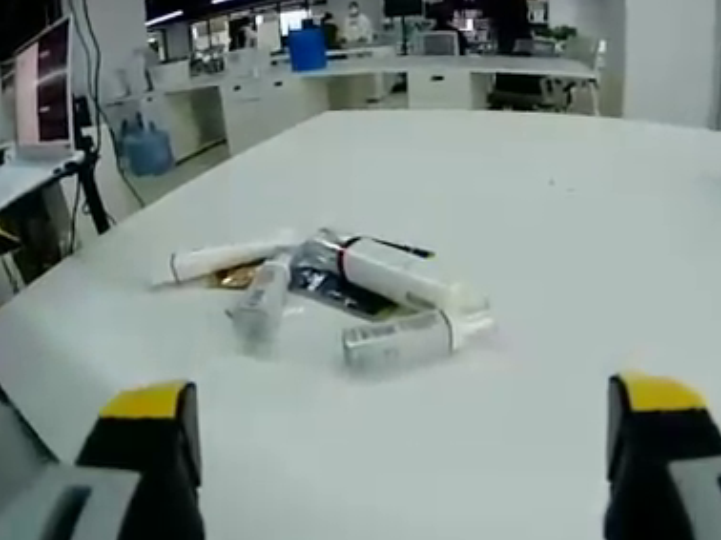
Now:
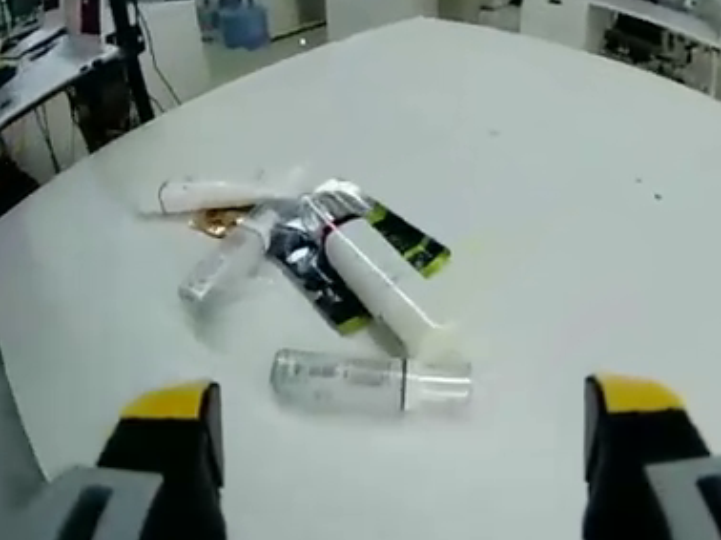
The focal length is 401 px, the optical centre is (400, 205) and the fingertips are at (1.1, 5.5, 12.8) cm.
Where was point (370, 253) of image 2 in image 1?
[381, 258]
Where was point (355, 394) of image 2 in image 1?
[415, 343]
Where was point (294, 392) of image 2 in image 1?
[367, 355]
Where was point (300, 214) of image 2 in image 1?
[308, 254]
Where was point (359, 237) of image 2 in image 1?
[368, 250]
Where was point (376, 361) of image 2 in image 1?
[421, 317]
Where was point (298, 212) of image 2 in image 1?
[306, 253]
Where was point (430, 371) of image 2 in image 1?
[462, 313]
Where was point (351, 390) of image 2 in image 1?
[412, 338]
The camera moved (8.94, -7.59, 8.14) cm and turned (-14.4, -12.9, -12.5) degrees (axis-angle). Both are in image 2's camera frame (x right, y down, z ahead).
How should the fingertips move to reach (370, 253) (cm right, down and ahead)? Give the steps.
Match in image 1: (381, 258)
Lens distortion: small
Without the rotation = (381, 258) rotated by (14.4, 12.9, 12.5) degrees = (472, 162)
Disparity in x = 472 - 370 = 102 px
Pixels from centre = 472 - 400 = 72 px
Depth = (focal length · move right - pixels from centre · move ahead) / disparity = (401 · 8.94 - 72 · 8.14) / 102 = (3584.94 - 586.08) / 102 = 2998.86 / 102 = 29.4 cm
Right of the camera = (x - centre x) · depth / focal length = (370 - 400) · 29.4 / 401 = -2.2 cm
Down from the camera = (y - centre y) · depth / focal length = (253 - 205) · 29.4 / 401 = 3.5 cm
Offset = (right, down, depth) - fingertips = (-2.2, 3.5, 29.4) - (1.1, 5.5, 12.8) = (-3.3, -2.0, 16.6) cm
Between the fingers? no
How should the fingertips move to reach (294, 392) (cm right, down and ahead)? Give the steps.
Match in image 1: (367, 355)
Lens distortion: too large to triangulate
Estimated depth ≈ 21.8 cm
Right of the camera ≈ -6.4 cm
Down from the camera ≈ 11.3 cm
Offset = (right, down, depth) - fingertips = (-6.4, 11.3, 21.8) - (1.1, 5.5, 12.8) = (-7.5, 5.8, 9.0) cm
Between the fingers? no
